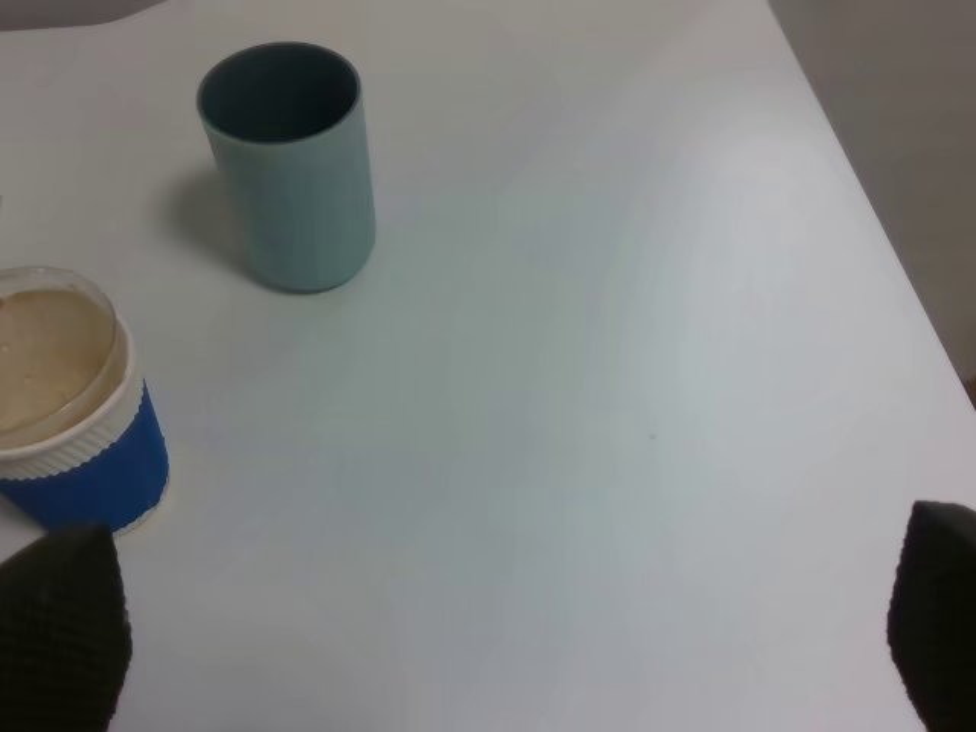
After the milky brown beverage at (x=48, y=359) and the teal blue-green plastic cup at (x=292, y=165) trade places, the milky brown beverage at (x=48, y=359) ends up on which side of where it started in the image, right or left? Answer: right
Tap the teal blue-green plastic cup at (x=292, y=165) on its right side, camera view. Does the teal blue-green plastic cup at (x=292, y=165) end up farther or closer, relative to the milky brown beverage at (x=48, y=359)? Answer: closer
